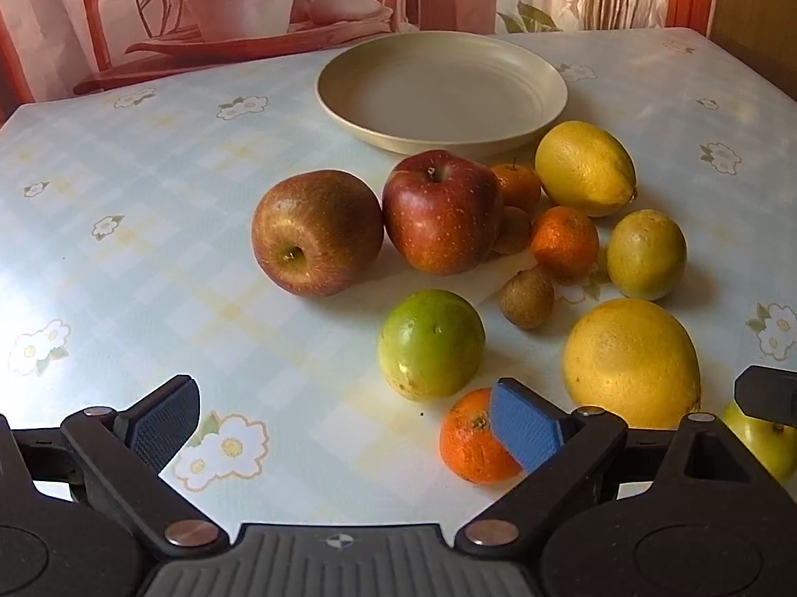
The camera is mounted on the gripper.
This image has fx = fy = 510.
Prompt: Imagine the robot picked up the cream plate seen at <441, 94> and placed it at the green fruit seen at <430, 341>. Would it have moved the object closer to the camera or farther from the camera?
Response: Closer.

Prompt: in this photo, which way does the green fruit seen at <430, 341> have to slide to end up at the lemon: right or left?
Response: Right.

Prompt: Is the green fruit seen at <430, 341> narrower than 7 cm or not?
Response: Yep.

